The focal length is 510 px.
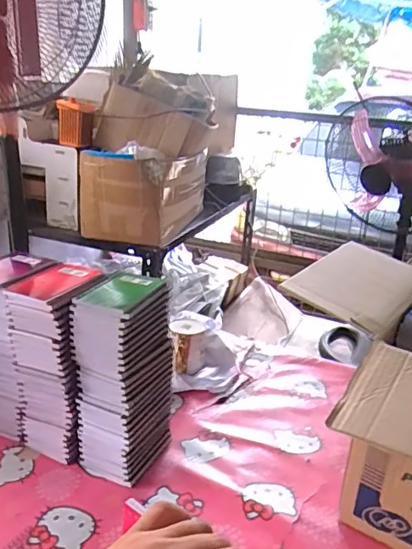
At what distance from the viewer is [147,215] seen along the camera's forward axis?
4.048 feet

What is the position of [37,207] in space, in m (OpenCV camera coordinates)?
(-0.451, -0.178, 1.374)

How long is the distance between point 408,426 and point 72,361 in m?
0.452

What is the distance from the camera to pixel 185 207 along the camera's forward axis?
54.59 inches

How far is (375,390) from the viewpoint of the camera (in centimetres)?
55.6

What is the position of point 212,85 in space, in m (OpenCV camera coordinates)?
(0.021, -0.639, 1.758)

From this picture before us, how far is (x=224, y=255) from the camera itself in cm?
211.5

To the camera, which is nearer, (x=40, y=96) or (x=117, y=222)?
(x=40, y=96)

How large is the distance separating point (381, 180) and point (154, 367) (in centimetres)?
103.8

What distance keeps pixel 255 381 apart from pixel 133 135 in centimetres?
67.4

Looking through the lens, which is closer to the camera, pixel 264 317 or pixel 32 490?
pixel 32 490

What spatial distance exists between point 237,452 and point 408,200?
3.582 ft

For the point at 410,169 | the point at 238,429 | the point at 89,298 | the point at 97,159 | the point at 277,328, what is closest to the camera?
the point at 89,298

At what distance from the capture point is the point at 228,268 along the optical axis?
191.4cm

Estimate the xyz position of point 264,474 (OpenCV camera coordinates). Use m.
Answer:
(0.091, 0.314, 0.796)

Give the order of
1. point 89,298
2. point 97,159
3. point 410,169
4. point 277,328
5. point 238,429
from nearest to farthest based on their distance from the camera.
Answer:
point 89,298, point 238,429, point 97,159, point 410,169, point 277,328

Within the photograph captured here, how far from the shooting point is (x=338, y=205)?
2.183 metres

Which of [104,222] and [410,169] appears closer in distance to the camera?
[104,222]

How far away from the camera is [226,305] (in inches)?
73.02

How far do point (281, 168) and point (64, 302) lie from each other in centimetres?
153.8

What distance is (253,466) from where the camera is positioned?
0.810 metres

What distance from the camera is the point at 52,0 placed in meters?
2.482

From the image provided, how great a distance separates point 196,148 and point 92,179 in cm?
29.0
